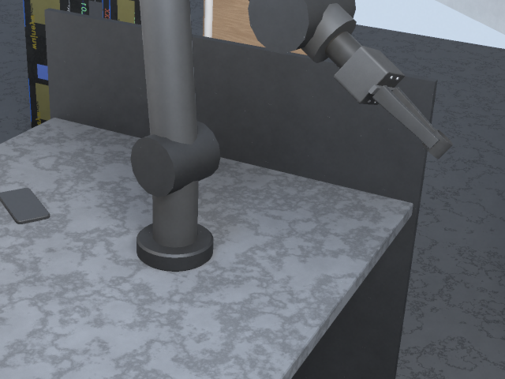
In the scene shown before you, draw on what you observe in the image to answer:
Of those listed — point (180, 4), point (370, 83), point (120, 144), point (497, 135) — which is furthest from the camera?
point (497, 135)

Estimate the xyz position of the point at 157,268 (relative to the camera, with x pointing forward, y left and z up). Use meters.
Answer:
(1.605, 0.171, -0.141)

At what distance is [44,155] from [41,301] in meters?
0.614

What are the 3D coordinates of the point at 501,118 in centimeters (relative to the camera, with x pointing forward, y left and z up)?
(431.8, -120.5, 34.2)

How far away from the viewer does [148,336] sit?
1.422 m

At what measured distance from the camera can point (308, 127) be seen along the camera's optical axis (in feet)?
6.392

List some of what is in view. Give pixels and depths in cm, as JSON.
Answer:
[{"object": "phone", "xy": [24, 206], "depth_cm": 179.1}]

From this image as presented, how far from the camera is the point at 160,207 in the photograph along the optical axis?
5.212 feet

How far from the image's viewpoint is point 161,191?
1546 millimetres

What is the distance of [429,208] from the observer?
3.398 m

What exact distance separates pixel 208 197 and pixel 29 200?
36.8 centimetres

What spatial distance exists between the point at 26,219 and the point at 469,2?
16.148 ft

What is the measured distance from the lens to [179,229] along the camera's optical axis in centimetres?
160.1

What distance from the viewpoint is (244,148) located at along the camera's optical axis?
204.1 centimetres

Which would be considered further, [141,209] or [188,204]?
[141,209]

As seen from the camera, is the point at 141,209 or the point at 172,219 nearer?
the point at 172,219

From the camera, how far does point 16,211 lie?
1771 mm

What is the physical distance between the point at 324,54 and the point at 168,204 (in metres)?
0.443
